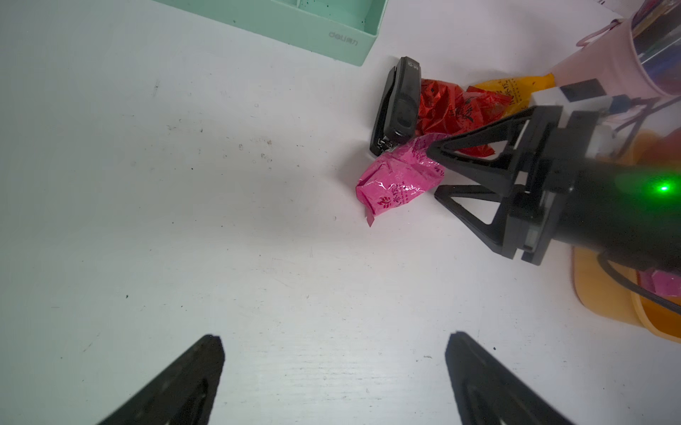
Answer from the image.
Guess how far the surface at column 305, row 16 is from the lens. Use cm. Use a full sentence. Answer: The picture puts the surface at column 305, row 16 at a depth of 23.0 centimetres.
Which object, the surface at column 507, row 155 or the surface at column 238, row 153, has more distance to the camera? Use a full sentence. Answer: Of the surface at column 507, row 155 and the surface at column 238, row 153, the one farther from the camera is the surface at column 238, row 153.
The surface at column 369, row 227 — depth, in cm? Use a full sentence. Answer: In this image, the depth of the surface at column 369, row 227 is roughly 25.7 centimetres.
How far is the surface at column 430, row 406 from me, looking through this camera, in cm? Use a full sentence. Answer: From the lens, the surface at column 430, row 406 is about 24.9 centimetres away.
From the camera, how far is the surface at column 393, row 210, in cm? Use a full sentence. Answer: The surface at column 393, row 210 appears at a camera distance of 26.8 centimetres.
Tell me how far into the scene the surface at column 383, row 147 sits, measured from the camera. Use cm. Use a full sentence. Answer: From the lens, the surface at column 383, row 147 is about 26.0 centimetres away.
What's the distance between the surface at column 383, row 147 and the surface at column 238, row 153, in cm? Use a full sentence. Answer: Between the surface at column 383, row 147 and the surface at column 238, row 153, the distance is 14.9 centimetres.
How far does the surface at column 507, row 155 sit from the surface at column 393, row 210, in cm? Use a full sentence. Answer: The segment joining the surface at column 393, row 210 and the surface at column 507, row 155 has a length of 11.6 centimetres.
